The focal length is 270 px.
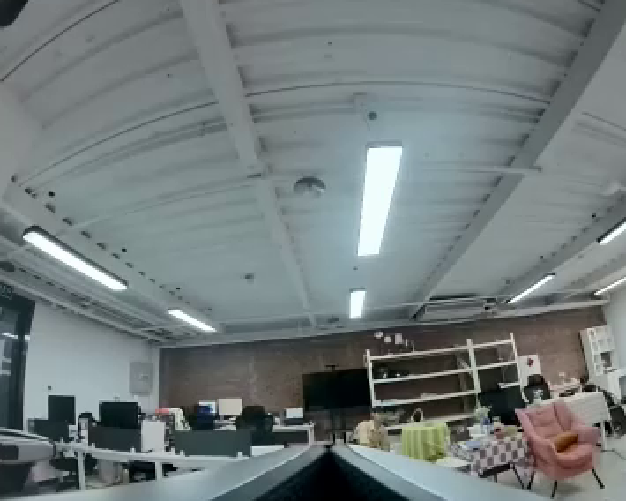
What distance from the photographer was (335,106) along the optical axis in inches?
64.70

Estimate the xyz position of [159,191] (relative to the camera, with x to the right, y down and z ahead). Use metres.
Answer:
(-1.245, -0.525, 2.099)

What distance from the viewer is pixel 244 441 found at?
196.6 centimetres

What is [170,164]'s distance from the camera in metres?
1.888

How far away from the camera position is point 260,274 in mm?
3500

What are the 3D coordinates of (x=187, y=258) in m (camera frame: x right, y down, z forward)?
(-1.464, 0.051, 3.038)

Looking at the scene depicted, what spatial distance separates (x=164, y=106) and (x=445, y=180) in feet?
7.026

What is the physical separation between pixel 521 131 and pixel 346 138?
4.322 feet

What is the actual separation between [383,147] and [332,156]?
643 millimetres

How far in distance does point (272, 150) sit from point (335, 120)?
0.483 meters

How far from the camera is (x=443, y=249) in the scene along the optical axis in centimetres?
323.4

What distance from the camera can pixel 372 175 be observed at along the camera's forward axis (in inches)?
61.91

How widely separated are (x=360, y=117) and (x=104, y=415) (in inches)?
147.69

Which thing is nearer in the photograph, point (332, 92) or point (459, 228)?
point (332, 92)

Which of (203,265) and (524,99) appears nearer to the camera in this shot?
(524,99)

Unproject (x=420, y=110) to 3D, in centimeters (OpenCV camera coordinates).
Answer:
(67.5, -94.3, 165.2)

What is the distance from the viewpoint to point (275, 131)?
177.8 centimetres

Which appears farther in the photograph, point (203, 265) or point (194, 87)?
point (203, 265)

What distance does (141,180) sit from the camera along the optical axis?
197.0 cm

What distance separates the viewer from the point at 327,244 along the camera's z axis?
3.056 meters

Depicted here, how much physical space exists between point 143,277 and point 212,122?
2532mm
